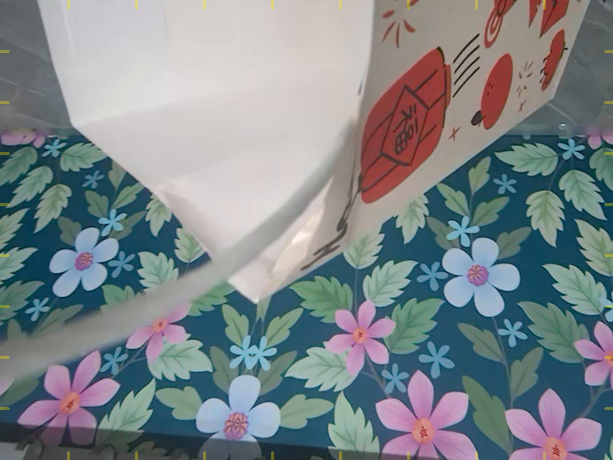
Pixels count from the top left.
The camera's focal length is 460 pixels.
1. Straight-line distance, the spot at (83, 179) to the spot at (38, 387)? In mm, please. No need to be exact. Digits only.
266
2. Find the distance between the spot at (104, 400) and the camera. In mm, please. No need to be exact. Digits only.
559
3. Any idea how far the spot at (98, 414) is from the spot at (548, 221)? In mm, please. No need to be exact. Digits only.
542
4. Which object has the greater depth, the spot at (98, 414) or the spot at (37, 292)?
spot at (37, 292)
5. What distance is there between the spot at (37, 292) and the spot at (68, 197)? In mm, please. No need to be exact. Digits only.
131
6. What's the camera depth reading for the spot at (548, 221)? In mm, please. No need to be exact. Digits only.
522
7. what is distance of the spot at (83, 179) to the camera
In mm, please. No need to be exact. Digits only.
714
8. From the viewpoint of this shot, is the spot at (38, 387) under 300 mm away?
No.
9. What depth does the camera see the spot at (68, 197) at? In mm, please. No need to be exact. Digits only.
706
